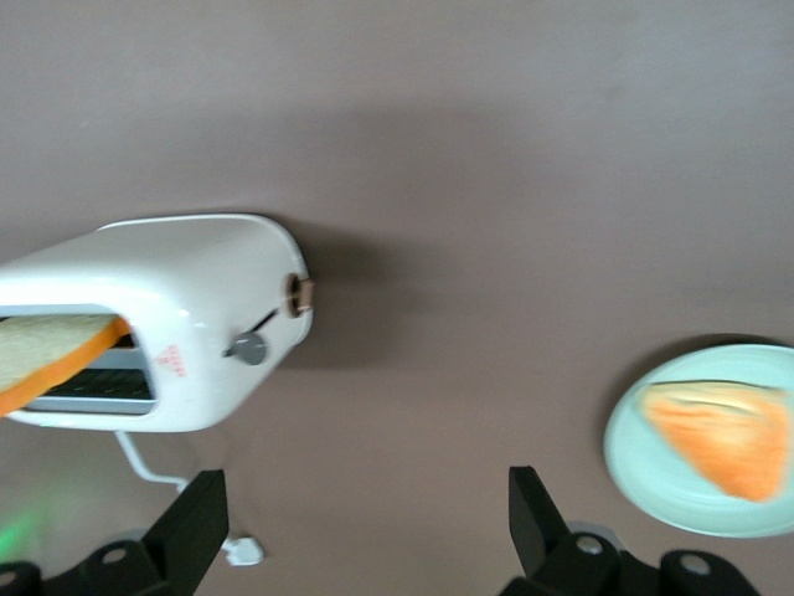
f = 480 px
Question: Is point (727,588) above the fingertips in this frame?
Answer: No.

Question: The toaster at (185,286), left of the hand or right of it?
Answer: Left.

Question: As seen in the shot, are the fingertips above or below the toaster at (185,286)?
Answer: Below.

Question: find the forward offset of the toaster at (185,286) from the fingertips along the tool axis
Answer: 163 mm.

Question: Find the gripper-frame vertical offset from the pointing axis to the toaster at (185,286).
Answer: Up 41 mm.

